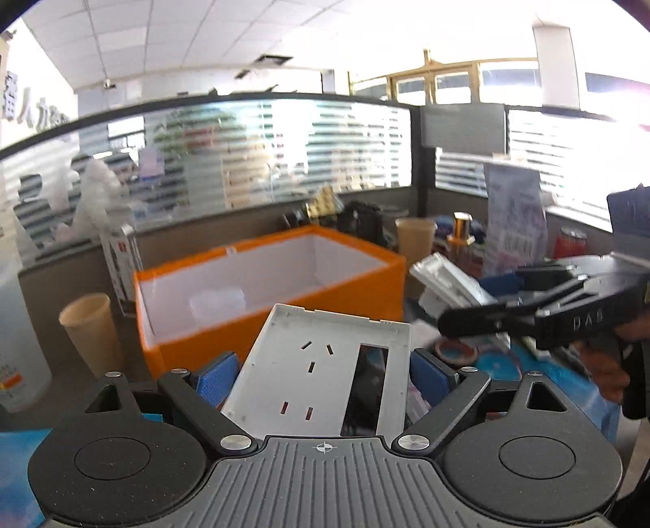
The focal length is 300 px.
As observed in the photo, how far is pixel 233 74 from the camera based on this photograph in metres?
4.076

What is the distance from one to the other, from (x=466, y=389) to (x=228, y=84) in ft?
18.065

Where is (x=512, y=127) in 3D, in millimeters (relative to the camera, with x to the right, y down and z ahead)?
(385, -315, 481)

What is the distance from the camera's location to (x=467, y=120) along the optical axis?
556 mm

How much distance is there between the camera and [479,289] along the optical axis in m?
0.190

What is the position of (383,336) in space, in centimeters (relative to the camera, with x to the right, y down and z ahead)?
(3.2, 3.1, 16.3)

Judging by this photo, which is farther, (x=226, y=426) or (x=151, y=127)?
(x=151, y=127)

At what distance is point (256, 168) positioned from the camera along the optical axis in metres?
0.512

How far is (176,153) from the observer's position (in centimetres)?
42.6

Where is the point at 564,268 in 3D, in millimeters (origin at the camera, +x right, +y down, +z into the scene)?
(182, -9, 180)

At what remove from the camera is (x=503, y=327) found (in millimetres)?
144

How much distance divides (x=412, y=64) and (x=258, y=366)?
5.134 meters

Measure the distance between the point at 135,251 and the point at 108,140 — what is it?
0.194 m

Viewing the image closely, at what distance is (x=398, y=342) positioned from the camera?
0.520 ft

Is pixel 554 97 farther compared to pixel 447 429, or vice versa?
pixel 554 97

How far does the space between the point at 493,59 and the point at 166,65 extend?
177.72 inches

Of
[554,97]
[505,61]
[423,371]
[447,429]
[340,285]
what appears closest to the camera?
[447,429]

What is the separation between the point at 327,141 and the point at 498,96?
12.613ft

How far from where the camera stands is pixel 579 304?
109mm

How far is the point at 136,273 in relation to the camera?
1.100 feet

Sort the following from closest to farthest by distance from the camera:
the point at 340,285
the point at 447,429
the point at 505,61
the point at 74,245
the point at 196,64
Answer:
the point at 447,429 < the point at 340,285 < the point at 74,245 < the point at 505,61 < the point at 196,64

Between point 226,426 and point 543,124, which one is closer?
point 226,426

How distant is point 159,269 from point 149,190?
0.557 feet
